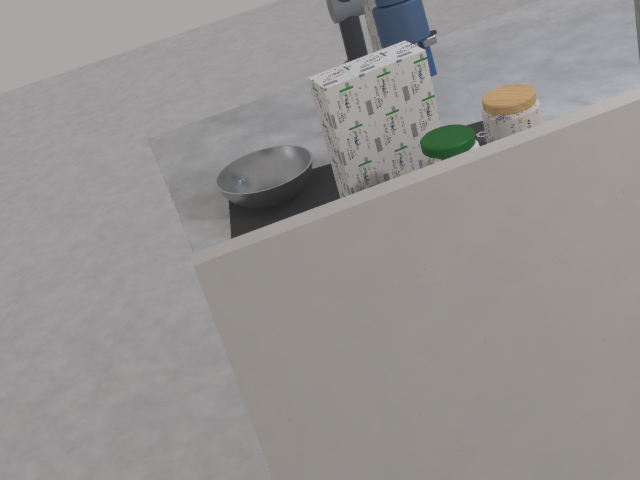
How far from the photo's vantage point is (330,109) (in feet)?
4.184

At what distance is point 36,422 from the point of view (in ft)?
8.609

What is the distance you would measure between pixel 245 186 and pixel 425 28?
0.377 metres

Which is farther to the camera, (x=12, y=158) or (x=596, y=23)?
(x=12, y=158)

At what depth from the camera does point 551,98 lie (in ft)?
5.143

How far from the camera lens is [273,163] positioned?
1.558 meters

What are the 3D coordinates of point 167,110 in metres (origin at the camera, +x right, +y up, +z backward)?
(-0.733, 0.622, -4.585)

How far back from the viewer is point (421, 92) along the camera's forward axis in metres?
1.315

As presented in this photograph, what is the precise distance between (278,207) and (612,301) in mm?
713

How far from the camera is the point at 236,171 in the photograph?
1.545 meters

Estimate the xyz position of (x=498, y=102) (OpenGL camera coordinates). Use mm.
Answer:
(247, 190, -1321)

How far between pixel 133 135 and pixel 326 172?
3017mm

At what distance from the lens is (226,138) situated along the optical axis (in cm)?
177.7

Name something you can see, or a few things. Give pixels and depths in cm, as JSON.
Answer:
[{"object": "bowl", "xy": [265, 176], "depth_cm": 155.5}]

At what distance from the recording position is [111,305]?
10.112 feet

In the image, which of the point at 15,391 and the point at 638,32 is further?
the point at 15,391

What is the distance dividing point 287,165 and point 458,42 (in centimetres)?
55.9

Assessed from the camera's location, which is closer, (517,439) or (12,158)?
(517,439)
